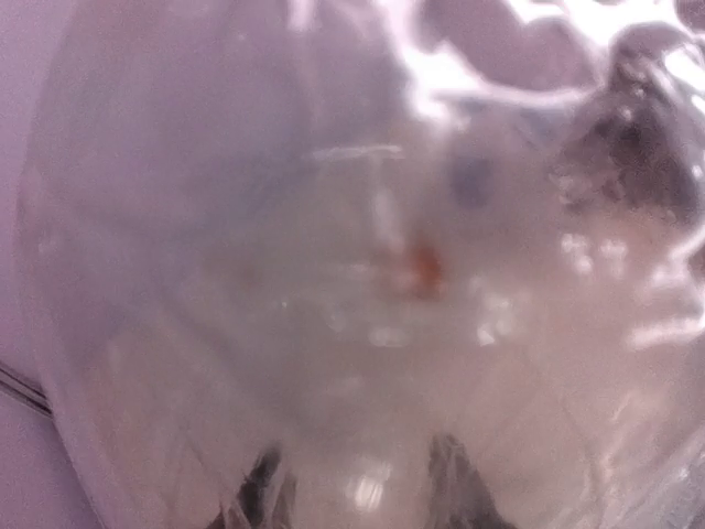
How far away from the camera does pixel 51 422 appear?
51.8 centimetres

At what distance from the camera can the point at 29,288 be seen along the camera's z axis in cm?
45.8

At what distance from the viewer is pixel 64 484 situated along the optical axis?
422 millimetres
